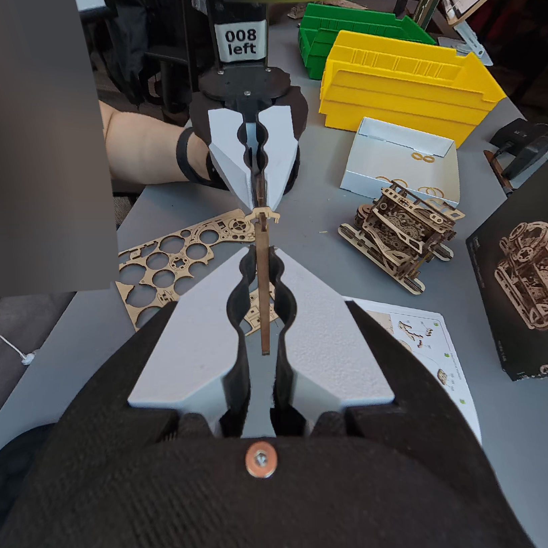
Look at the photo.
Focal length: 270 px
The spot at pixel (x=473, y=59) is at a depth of fifty-five centimetres.
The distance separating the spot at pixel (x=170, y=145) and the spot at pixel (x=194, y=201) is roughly eight centimetres.
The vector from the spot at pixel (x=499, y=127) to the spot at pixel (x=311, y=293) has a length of seventy-nine centimetres.
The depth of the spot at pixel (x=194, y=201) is thirty-eight centimetres.
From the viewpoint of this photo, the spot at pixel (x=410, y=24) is seventy-three centimetres away.
